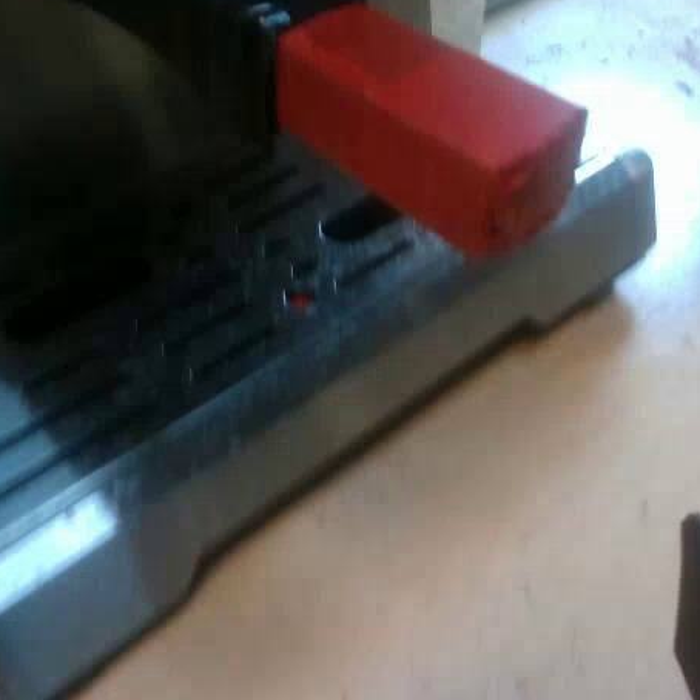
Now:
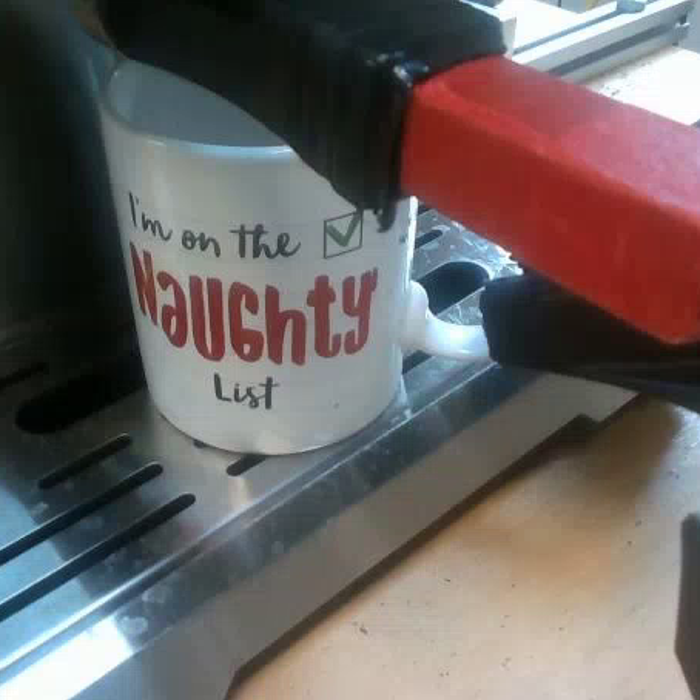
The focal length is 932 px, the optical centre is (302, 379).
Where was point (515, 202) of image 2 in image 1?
[357, 139]
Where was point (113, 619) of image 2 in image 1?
[89, 499]
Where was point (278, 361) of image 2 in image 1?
moved
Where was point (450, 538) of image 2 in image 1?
[408, 432]
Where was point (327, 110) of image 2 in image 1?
[216, 56]
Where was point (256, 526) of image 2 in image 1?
[218, 420]
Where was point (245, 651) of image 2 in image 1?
[211, 529]
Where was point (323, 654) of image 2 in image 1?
[286, 533]
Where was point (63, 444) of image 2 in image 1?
[48, 349]
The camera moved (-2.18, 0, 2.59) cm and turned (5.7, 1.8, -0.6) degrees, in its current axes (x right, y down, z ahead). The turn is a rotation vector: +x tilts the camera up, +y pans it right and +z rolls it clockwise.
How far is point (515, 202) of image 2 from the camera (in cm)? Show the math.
Match in image 1: (357, 139)
Lens distortion: small
Without the rotation = (357, 139) rotated by (-5.7, -1.8, 0.6) degrees = (329, 236)
Disparity in x = 329 - 515 = -186 px
Pixels from centre = 329 - 302 = 27 px
Depth = (focal length · move right - pixels from centre · move ahead) / disparity = (932 · (-2.18) - 27 · 2.59) / (-186) = (-2031.76 - 69.93) / (-186) = -2101.69 / (-186) = 11.3 cm
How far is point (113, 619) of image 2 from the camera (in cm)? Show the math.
Match in image 1: (89, 499)
Lens distortion: small
Without the rotation = (89, 499) rotated by (-5.7, -1.8, 0.6) degrees = (52, 594)
Disparity in x = 52 - 113 = -61 px
Pixels from centre = 52 - 302 = -250 px
Depth = (focal length · move right - pixels from centre · move ahead) / disparity = (932 · (-2.18) - (-250) · 2.59) / (-61) = (-2031.76 - (-647.5)) / (-61) = -1384.26 / (-61) = 22.7 cm
